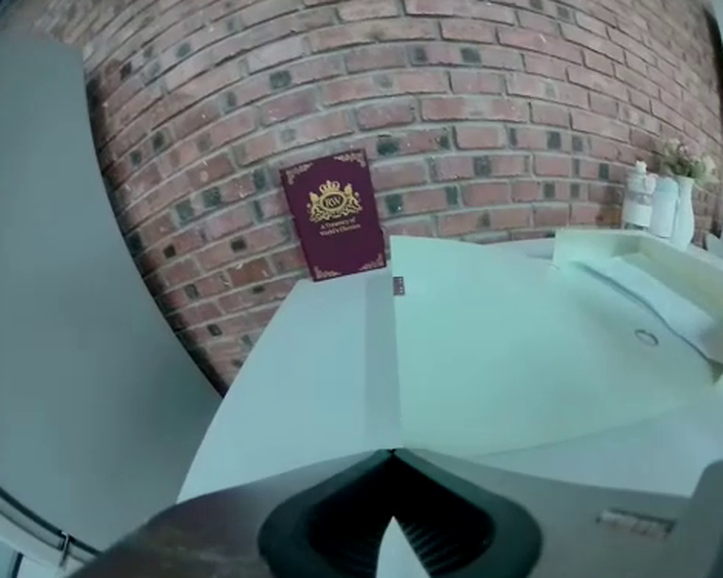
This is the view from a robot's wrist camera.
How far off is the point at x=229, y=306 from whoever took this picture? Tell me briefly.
I'd say 22.0 inches.
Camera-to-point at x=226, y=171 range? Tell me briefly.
It's about 17.2 inches away.
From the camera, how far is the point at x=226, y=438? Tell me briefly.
6.8 inches, roughly.
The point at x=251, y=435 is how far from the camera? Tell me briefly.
That's 6.8 inches.
